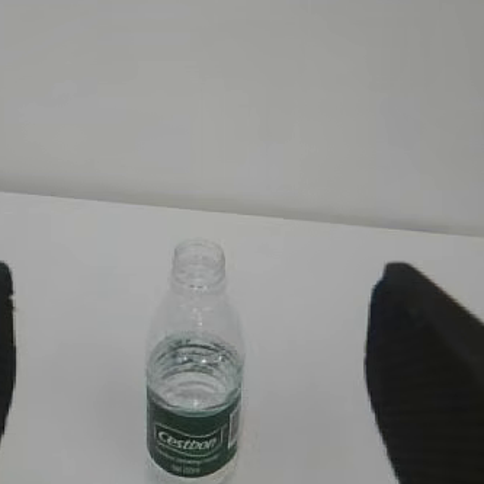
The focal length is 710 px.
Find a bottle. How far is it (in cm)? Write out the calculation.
Location: (195, 378)
Edge pixels: (144, 369), (243, 369)
Span in pixels = 243 - 144 = 99 px
True span ≈ 5.9 cm
Distance from the camera = focal length × true span / span in pixels = 710 × 5.9 / 99 = 42.3 cm
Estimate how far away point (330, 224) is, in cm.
73.6
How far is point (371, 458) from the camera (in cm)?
48.8
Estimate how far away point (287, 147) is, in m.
0.71
